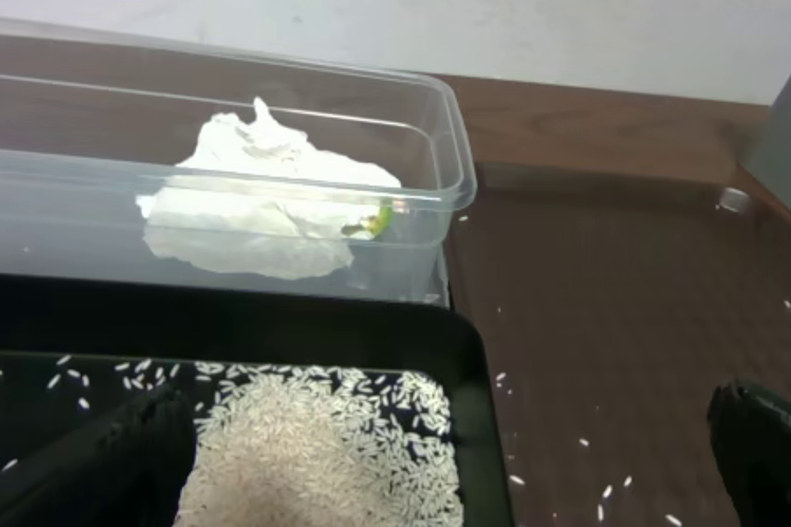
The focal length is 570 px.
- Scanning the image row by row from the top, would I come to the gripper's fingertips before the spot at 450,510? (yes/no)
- Yes
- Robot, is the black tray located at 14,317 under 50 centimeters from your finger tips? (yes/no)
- Yes
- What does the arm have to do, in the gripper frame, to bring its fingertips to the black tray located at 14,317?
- Left by 19.2 centimeters / down by 8.0 centimeters / forward by 13.3 centimeters
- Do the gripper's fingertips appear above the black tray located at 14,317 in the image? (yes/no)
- No
